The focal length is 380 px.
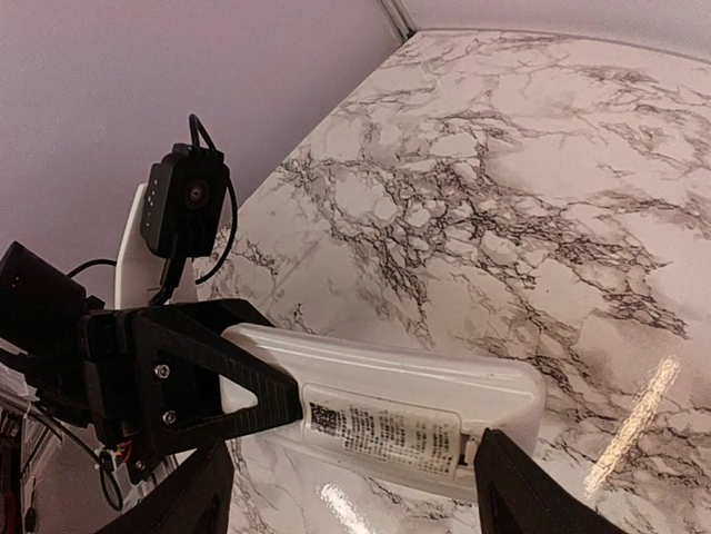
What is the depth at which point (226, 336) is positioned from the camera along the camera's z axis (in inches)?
6.14

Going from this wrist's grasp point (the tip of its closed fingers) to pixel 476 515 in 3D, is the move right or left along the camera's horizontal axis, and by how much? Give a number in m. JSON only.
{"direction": "right", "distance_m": 0.079}

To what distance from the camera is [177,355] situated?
0.141 meters

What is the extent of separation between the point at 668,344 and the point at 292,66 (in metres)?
0.631

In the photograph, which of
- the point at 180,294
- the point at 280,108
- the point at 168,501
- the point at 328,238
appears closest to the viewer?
the point at 168,501

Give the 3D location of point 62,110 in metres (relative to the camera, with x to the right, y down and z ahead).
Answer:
(-0.404, -0.218, 0.410)

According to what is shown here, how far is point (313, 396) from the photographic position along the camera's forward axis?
0.410 ft

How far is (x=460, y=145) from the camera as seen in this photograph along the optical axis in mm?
382

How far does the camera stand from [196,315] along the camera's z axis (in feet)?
0.570

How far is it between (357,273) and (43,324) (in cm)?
26.8

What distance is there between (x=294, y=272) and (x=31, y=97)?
1.498 ft

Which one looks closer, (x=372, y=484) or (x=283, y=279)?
(x=372, y=484)

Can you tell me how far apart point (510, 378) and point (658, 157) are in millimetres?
297

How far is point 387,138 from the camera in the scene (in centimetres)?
45.9

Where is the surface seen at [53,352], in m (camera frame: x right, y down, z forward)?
(-0.176, 0.053, 0.180)

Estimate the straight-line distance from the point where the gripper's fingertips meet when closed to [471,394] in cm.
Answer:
3.6

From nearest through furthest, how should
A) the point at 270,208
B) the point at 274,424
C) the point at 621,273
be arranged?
1. the point at 274,424
2. the point at 621,273
3. the point at 270,208

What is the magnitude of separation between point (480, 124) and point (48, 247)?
0.628 meters

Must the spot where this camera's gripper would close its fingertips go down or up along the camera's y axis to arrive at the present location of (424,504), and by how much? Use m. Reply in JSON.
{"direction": "down", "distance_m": 0.109}

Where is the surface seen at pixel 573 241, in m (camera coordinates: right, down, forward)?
(0.175, -0.017, 0.260)

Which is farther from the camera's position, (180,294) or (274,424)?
(180,294)

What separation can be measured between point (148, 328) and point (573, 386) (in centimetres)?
24.4

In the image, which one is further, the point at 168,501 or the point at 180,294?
the point at 180,294

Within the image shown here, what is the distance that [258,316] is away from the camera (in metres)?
0.184

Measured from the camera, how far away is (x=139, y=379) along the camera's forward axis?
14.7 cm

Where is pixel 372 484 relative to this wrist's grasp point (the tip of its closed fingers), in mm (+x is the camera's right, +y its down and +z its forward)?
(16, 107, 151)

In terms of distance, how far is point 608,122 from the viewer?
29.2 centimetres
